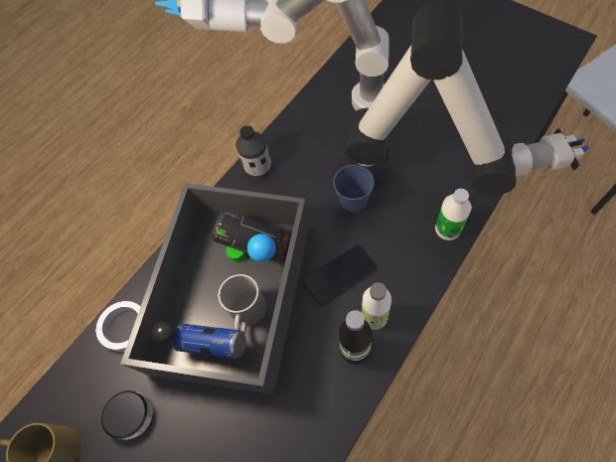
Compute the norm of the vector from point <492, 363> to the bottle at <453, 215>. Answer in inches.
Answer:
40.3
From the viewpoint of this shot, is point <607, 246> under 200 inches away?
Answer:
yep
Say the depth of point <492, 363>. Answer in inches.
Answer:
69.0
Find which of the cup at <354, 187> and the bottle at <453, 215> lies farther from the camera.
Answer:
cup
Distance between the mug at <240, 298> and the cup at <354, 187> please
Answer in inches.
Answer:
14.4
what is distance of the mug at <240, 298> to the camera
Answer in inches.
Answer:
41.3
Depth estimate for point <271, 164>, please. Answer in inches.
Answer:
46.8
